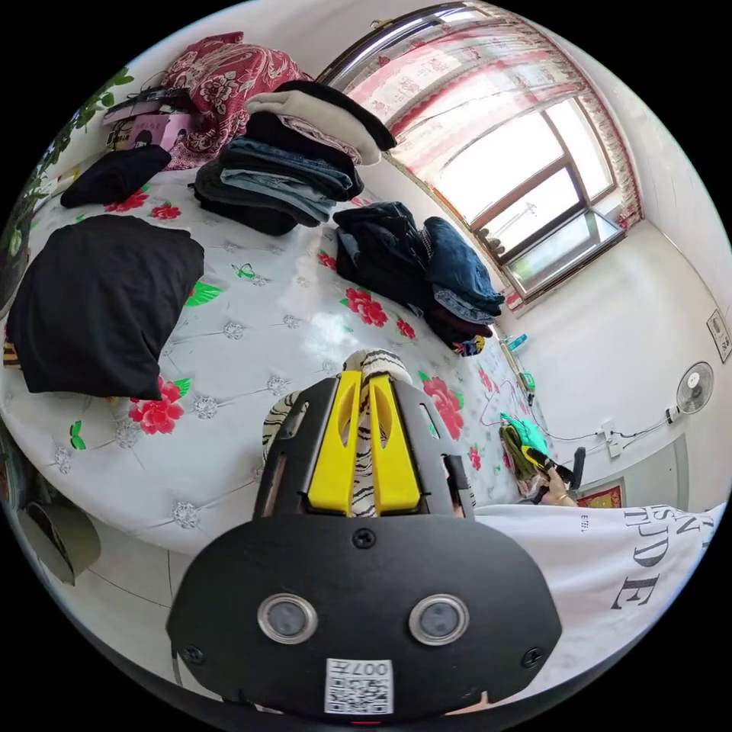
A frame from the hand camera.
Point (533, 330) vs point (229, 483), which is nearer the lens? Answer: point (229, 483)
Point (239, 210) vs point (468, 303), which is nearer the lens? Answer: point (239, 210)
Point (521, 496) vs point (229, 229), which is nearer the lens? Answer: point (229, 229)
Can you tell how far point (277, 274) is from the camera? (Unit: m) Number only. Answer: 0.457
